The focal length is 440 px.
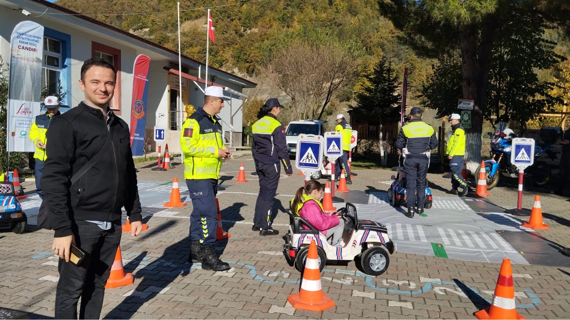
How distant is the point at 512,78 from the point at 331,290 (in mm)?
17071

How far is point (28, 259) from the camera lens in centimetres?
560

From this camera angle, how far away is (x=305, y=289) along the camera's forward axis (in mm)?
4258

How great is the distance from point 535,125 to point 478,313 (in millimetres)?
25668

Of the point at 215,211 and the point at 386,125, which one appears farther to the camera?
the point at 386,125

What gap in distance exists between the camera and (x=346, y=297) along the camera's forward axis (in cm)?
455

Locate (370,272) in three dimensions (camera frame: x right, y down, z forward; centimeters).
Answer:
(103, 134, 524)

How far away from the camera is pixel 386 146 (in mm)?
19750

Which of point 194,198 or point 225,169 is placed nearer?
point 194,198

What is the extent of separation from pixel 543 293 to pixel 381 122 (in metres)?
22.5

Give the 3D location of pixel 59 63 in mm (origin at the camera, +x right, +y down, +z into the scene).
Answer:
(-8562, -3656, 16625)

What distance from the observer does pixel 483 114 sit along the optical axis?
1705cm

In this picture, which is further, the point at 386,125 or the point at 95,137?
the point at 386,125

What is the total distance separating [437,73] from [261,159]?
18.6 metres

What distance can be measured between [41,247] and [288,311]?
400 cm

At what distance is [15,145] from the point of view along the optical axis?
1191cm

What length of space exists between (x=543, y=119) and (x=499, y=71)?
15.5 ft

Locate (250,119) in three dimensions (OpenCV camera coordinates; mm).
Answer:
(-3337, -3962, 42469)

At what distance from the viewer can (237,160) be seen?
888 inches

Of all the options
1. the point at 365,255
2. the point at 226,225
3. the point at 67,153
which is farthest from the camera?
the point at 226,225

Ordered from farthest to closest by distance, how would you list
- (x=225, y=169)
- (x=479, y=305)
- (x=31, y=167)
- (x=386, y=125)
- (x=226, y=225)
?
(x=386, y=125) > (x=225, y=169) > (x=31, y=167) > (x=226, y=225) > (x=479, y=305)

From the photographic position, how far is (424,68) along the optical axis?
4966cm

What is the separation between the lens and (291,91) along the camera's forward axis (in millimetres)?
34719
